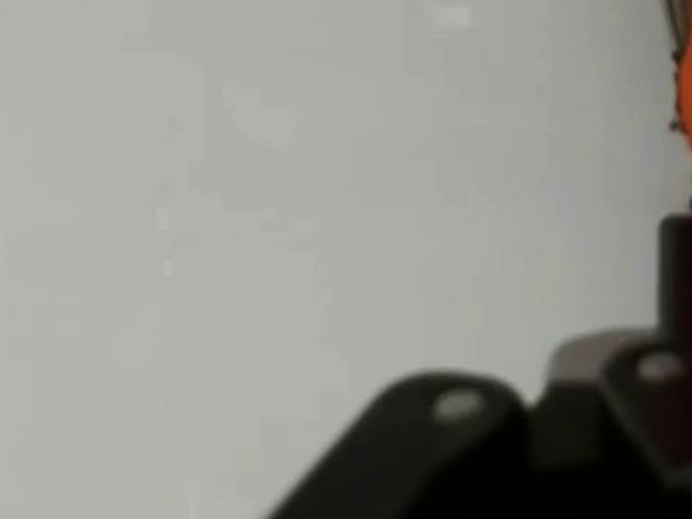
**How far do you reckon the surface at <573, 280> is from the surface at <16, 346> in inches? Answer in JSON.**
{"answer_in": 3}

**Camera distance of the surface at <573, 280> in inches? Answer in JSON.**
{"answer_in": 8}

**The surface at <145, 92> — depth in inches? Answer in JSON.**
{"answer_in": 8}

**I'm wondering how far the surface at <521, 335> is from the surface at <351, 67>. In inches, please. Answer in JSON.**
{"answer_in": 2}

